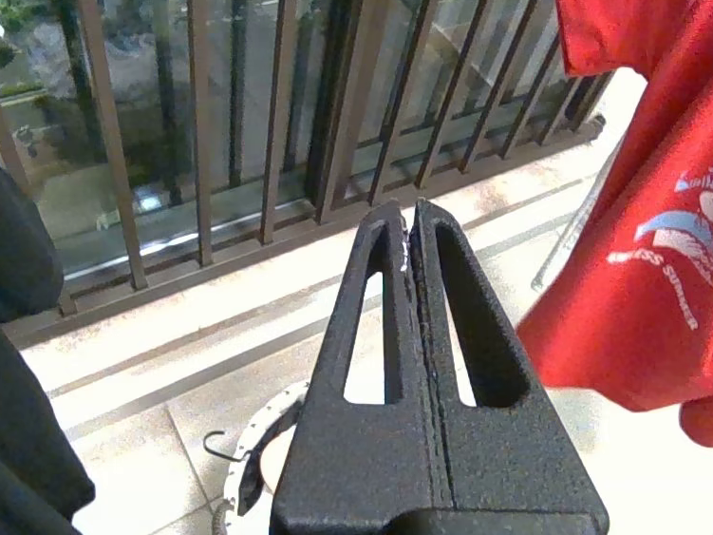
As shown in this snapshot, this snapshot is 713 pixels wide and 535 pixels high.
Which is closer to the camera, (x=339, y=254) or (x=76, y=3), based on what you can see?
(x=76, y=3)

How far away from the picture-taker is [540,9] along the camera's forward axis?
3.612ft

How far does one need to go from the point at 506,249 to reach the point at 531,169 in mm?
271

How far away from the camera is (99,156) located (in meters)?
0.86

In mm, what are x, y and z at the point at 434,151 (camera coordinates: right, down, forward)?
(155, -233, 1226)

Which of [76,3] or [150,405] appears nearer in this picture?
[76,3]

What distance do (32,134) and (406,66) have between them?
58.9 cm

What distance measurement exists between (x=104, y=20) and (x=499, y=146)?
0.86 metres

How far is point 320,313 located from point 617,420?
2.366ft

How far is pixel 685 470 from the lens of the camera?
138.3cm

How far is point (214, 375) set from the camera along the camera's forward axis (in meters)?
1.28

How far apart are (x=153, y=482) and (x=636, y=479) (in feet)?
3.30

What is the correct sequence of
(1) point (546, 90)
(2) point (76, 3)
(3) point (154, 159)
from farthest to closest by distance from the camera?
(1) point (546, 90)
(3) point (154, 159)
(2) point (76, 3)

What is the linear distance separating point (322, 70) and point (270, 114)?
117mm

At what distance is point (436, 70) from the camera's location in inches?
43.46

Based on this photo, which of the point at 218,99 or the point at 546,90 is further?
the point at 546,90

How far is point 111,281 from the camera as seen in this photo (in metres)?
1.06

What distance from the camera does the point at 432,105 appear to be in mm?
1158

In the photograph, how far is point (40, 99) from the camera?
73.9 cm

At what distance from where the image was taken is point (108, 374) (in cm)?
105.8

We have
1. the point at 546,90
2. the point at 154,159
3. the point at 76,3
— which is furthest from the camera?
the point at 546,90

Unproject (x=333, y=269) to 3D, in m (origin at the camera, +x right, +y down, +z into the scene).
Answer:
(-0.046, 0.002, 1.242)

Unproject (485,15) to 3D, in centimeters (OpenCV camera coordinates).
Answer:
(21.9, -42.8, 102.8)
